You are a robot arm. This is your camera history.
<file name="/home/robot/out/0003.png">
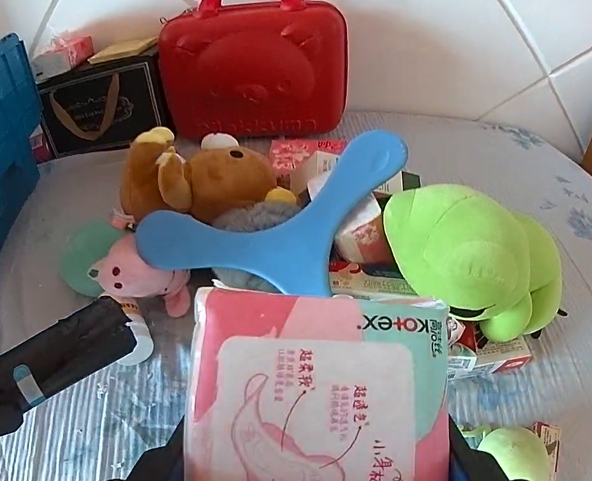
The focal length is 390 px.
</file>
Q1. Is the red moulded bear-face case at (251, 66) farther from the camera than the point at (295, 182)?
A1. yes

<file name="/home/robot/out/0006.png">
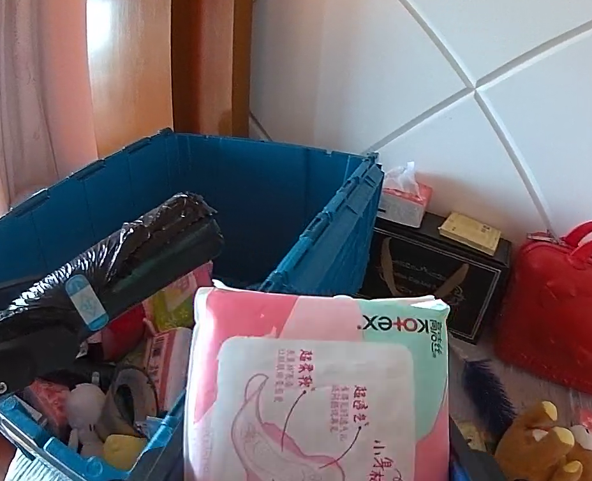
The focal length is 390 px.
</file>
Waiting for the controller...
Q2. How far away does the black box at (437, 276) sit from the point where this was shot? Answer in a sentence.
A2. The range from the camera to the black box at (437, 276) is 64.8 centimeters.

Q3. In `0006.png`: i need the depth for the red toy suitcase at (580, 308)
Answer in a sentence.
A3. The camera is separated from the red toy suitcase at (580, 308) by 48.6 centimeters.

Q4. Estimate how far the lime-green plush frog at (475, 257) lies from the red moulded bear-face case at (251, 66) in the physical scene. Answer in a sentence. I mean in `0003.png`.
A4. A string stretched from the red moulded bear-face case at (251, 66) to the lime-green plush frog at (475, 257) would measure 45.4 centimeters.

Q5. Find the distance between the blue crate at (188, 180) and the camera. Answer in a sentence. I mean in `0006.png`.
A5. The blue crate at (188, 180) lies at roughly 74.1 centimeters from the camera.

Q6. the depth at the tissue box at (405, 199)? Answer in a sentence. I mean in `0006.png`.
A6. The camera sees the tissue box at (405, 199) at a depth of 63.7 centimeters.

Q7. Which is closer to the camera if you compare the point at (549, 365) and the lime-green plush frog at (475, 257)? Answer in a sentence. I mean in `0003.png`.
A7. Between the point at (549, 365) and the lime-green plush frog at (475, 257), the lens is nearest to the lime-green plush frog at (475, 257).

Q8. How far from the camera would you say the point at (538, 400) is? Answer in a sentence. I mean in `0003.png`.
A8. The camera is separated from the point at (538, 400) by 31.7 centimeters.

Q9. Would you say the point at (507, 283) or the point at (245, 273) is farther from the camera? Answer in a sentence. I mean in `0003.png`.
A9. From the camera's viewpoint, the farther of the point at (507, 283) and the point at (245, 273) is the point at (245, 273).

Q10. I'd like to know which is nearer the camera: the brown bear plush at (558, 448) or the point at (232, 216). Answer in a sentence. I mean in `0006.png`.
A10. Between the brown bear plush at (558, 448) and the point at (232, 216), the one that comes first in depth is the brown bear plush at (558, 448).

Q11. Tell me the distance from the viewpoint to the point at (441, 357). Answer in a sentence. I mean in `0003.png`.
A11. The range from the camera to the point at (441, 357) is 8.9 centimeters.

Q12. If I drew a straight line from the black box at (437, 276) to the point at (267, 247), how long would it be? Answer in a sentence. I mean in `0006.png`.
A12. Taking depth into account, the black box at (437, 276) and the point at (267, 247) are 31.4 centimeters apart.

